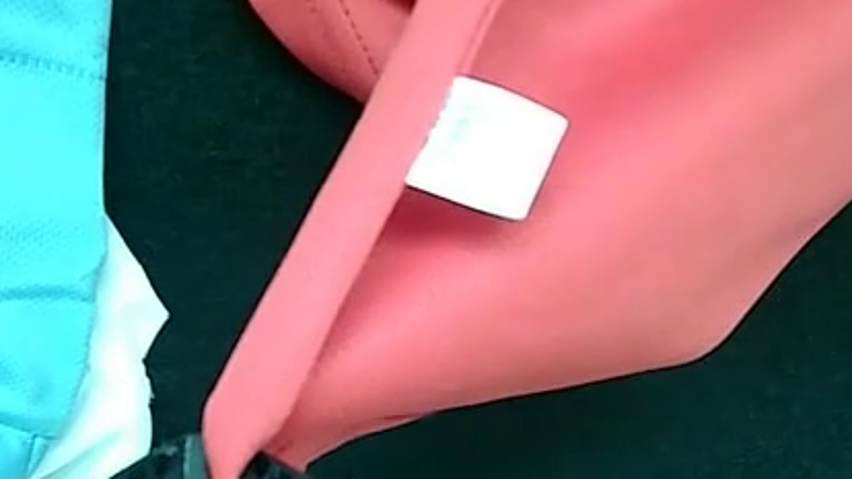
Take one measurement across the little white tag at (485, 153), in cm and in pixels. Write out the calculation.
Physical size ≈ 1.9 cm
Endpoints: (463, 205), (511, 94)
Size in the image = sqrt((511 - 463)^2 + (205 - 94)^2) = 121 px
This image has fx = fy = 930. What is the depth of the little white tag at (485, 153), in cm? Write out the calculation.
Depth = focal length * physical size / size in the image = 930 * 1.9 / 121 = 14.6 cm
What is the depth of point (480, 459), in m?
0.251
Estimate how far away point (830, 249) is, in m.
0.229
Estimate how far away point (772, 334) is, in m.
0.238
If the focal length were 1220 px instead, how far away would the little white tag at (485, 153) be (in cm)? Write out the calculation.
Depth = focal length * physical size / size in the image = 1220 * 1.9 / 121 = 19.2 cm
